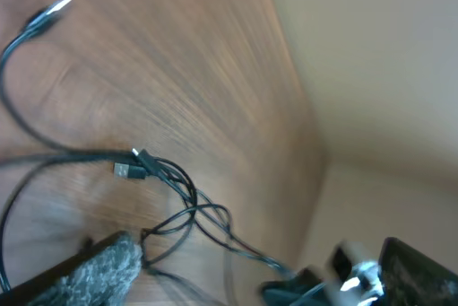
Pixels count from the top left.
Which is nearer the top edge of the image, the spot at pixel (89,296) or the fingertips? the fingertips
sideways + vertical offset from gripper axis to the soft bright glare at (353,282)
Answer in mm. right: 106 millimeters / down: 214 millimeters
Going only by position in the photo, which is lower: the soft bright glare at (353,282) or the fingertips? the soft bright glare at (353,282)
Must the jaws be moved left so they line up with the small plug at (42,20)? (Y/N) Y
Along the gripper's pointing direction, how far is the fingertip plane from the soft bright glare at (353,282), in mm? 158 millimeters
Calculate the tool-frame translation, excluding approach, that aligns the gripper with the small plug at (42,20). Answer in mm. left: 147 millimeters / up: 63 millimeters
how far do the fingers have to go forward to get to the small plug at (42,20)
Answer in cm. 14.0 centimeters
